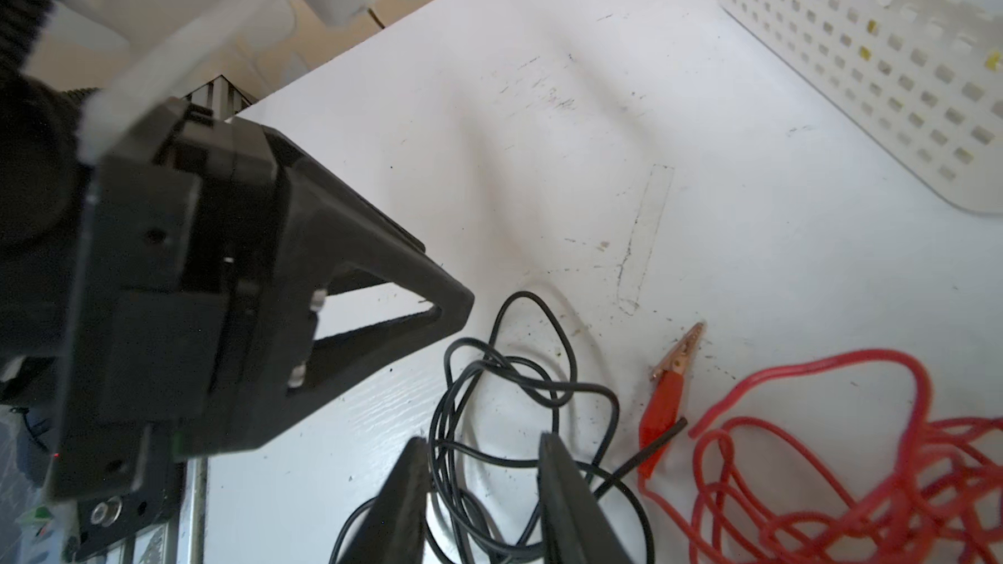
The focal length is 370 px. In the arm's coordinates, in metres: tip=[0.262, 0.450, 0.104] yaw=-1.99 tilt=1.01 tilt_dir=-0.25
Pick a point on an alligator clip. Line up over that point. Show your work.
Alligator clip: pixel (663, 409)
Where the gripper would land: (530, 464)
Gap right in the image ≈ 0.061 m
Gap up in the image ≈ 0.020 m
Image right, in the arm's axes = (cos(yaw), sin(yaw)) = (cos(-1.99), sin(-1.99)) = (-0.407, -0.913)
Image up, in the arm's axes = (-sin(yaw), cos(yaw)) = (0.913, -0.407)
Move = gap right * image right + gap up * image up = 0.061 * (-0.407, -0.913) + 0.020 * (0.913, -0.407) = (-0.007, -0.064) m
Goal = tip + move = (0.262, 0.450) + (-0.007, -0.064) = (0.255, 0.386) m
Length of the move = sqrt((-0.007)^2 + (-0.064)^2) = 0.064 m
Already lined up (within 0.02 m)? 0.064 >= 0.02, so no
